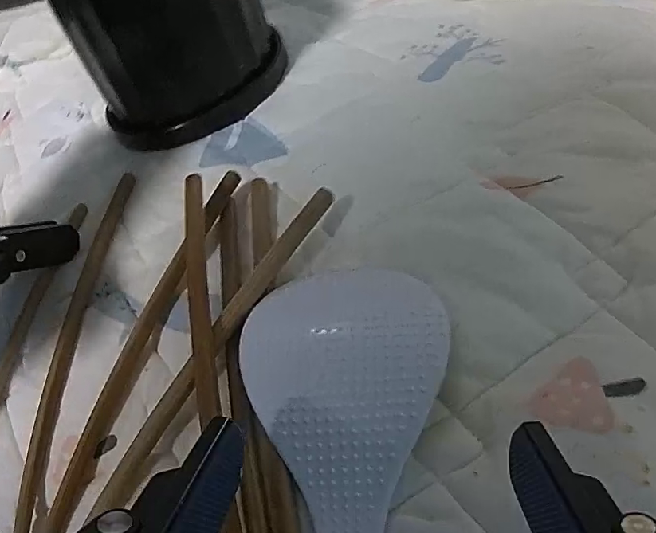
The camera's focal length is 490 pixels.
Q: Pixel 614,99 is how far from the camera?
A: 7.7 inches
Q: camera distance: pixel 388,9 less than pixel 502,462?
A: nope
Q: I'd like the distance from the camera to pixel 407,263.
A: 6.8 inches
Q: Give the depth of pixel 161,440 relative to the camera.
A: 6.2 inches
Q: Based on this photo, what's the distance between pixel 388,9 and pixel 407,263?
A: 7.6 inches
